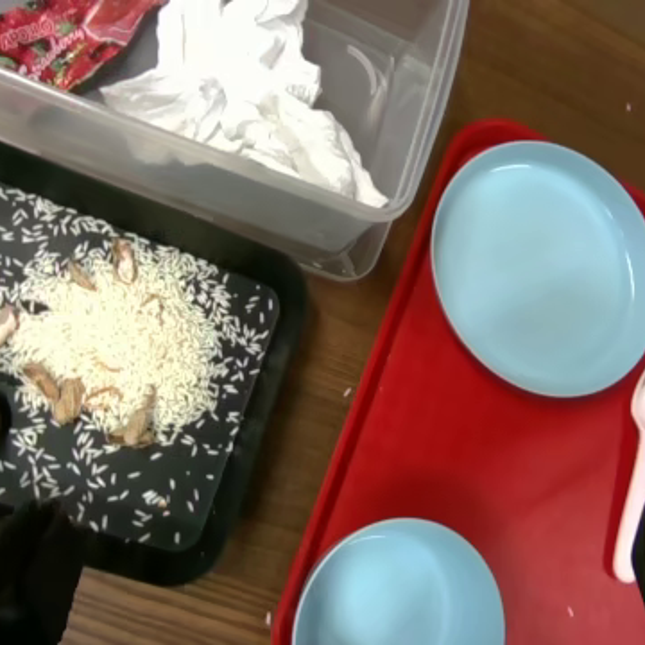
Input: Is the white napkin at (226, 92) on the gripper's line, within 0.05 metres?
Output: no
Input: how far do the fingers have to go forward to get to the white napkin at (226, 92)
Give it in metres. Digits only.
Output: 0.301
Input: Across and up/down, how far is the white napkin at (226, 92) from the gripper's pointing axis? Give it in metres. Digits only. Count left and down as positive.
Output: 0.079, -0.044
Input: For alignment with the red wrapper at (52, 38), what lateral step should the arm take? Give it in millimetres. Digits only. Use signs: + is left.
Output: 186
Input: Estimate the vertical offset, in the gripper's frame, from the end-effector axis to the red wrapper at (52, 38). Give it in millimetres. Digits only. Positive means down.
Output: -74
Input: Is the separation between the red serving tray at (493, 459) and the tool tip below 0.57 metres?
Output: yes
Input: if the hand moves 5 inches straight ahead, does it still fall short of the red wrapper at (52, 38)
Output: yes
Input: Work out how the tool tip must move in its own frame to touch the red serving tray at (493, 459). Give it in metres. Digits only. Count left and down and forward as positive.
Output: -0.091, 0.181, 0.239
